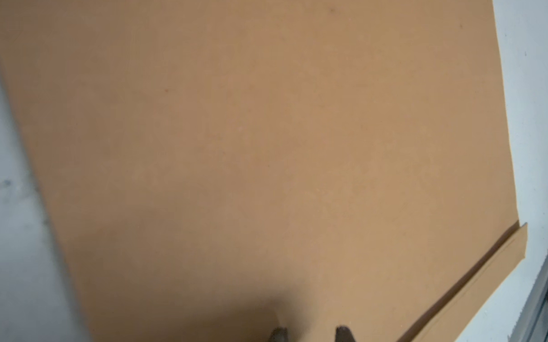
From the lens, the envelope at 234,84 is about 9 centimetres away.
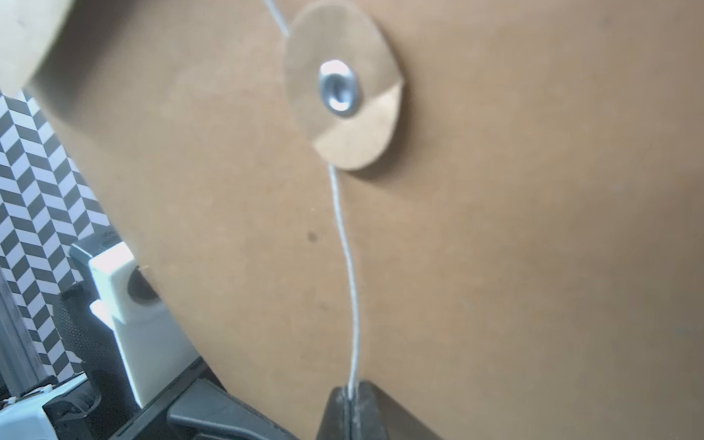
From the lens, the round button at 339,89 is about 5 centimetres away.
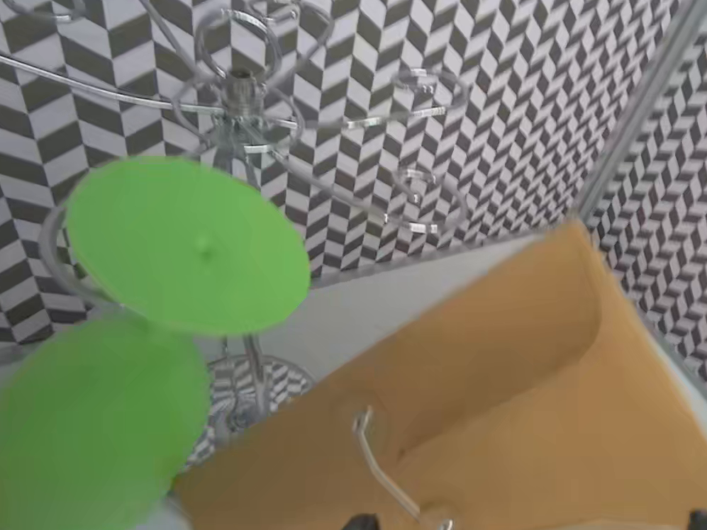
From the lens, the surface at 174,18 is about 41 centimetres away.
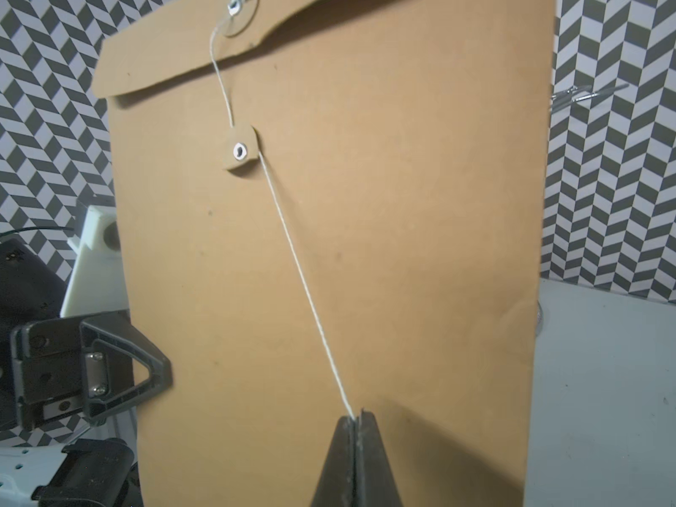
From the lens, the bag at 416,241 is about 10 centimetres away.
